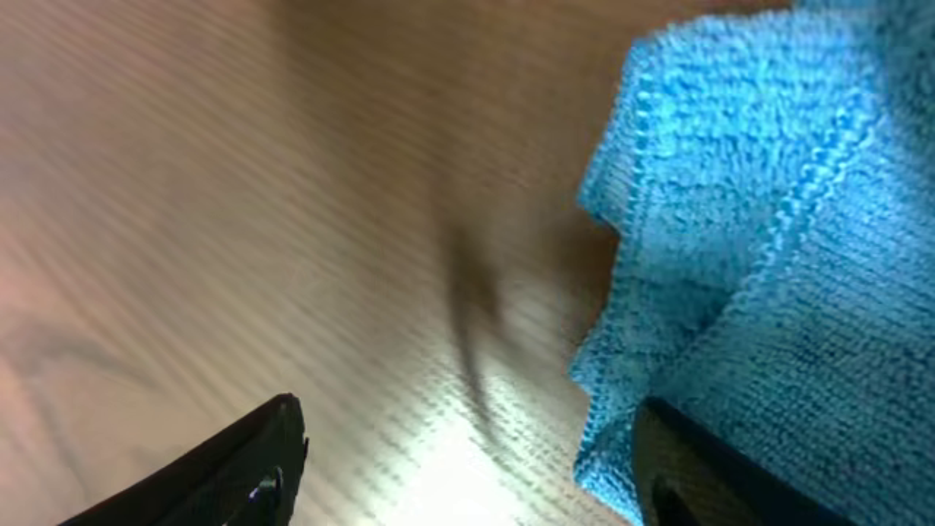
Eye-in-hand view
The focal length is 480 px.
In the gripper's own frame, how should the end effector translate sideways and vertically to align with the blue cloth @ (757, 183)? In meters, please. 0.058m to the right / 0.046m up
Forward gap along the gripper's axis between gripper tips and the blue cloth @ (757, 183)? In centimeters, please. Roughly 2.0cm
